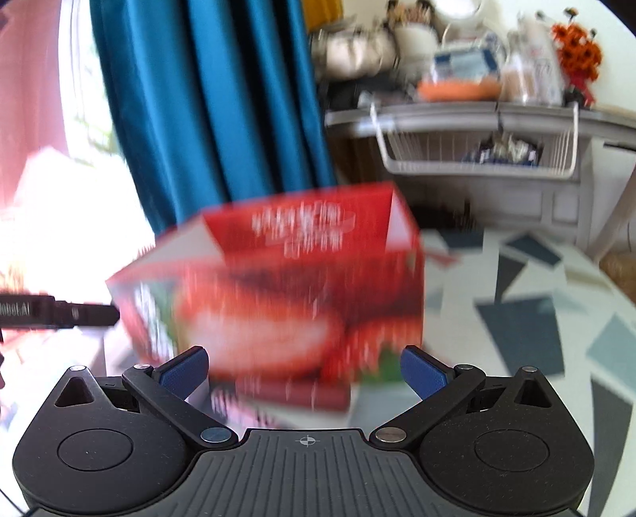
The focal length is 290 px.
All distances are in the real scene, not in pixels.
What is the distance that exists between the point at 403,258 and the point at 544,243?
440mm

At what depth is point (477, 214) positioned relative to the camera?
882 millimetres

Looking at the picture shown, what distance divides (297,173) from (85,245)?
28.15 inches

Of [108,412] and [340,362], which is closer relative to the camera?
[108,412]

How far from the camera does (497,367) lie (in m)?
0.220

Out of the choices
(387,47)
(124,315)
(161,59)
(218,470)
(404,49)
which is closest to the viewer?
(218,470)

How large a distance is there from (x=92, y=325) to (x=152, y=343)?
0.120 meters

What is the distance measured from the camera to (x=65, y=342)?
404 mm

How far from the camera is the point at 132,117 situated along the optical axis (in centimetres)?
49.2

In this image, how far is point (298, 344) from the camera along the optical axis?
0.767ft

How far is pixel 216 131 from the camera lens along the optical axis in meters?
0.508

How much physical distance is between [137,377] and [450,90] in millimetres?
507

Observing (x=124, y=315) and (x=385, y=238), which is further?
(x=385, y=238)

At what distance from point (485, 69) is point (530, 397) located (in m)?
0.755

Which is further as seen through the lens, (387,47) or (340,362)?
(387,47)

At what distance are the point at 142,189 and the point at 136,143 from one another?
112 mm

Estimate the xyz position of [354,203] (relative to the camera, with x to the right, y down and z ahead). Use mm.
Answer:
(68, -101, 389)

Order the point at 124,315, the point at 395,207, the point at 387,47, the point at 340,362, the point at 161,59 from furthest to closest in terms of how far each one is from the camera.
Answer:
the point at 387,47 > the point at 161,59 > the point at 395,207 > the point at 124,315 > the point at 340,362

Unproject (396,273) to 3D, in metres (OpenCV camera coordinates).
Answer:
(0.061, -0.003, 0.190)

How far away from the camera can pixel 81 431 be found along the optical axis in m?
0.046

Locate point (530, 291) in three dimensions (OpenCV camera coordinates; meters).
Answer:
(0.292, 0.017, 0.303)

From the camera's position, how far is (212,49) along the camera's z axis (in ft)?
1.314

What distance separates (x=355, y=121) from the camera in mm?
502
